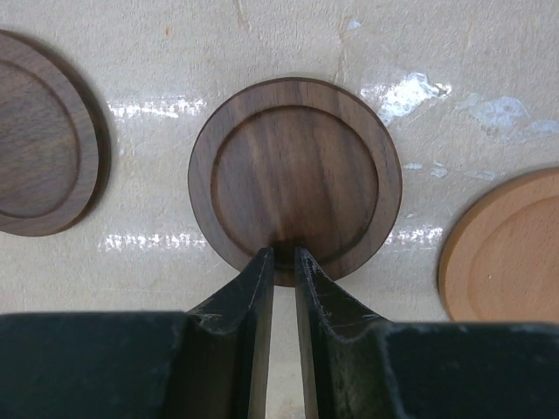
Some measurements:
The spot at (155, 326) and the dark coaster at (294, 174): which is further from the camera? From the camera's viewpoint, the farther of the spot at (155, 326) and the dark coaster at (294, 174) is the dark coaster at (294, 174).
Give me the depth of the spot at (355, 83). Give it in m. The spot at (355, 83) lies at roughly 0.135 metres from the camera.
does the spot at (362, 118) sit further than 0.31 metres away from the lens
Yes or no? No
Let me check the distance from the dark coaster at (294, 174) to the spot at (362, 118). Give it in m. A string stretched from the dark coaster at (294, 174) to the spot at (362, 118) would measure 0.034 metres.
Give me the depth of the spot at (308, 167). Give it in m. The spot at (308, 167) sits 0.140 metres from the camera.
